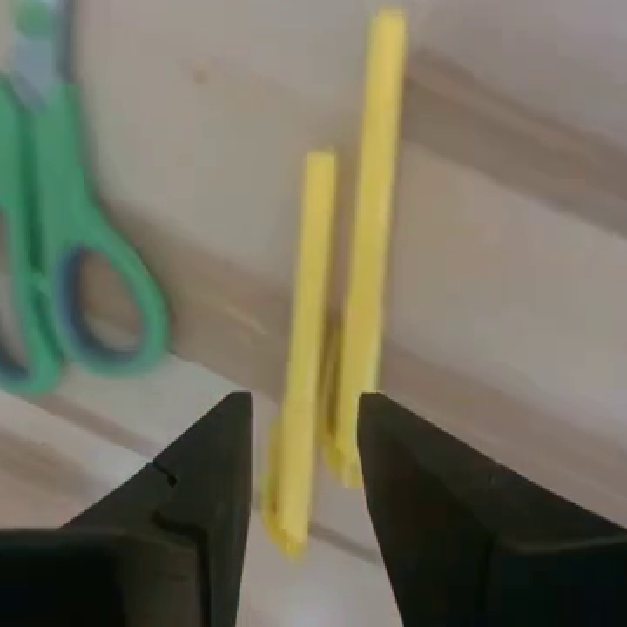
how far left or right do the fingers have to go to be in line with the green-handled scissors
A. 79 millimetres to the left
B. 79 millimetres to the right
A
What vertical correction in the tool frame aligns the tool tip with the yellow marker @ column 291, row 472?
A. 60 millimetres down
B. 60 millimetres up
A
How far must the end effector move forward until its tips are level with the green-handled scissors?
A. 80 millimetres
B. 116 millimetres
A
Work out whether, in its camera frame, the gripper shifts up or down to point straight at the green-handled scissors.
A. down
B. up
B
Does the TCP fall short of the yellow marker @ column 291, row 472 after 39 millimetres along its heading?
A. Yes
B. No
A
